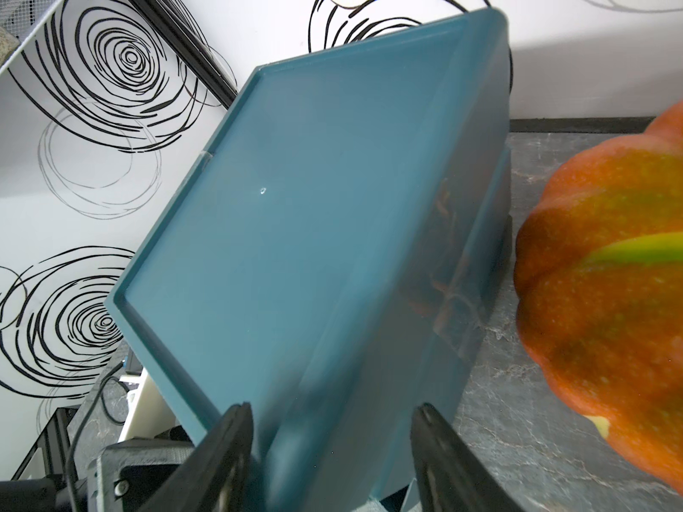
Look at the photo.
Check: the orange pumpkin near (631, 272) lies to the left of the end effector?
No

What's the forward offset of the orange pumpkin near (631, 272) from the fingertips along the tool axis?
6.0 centimetres

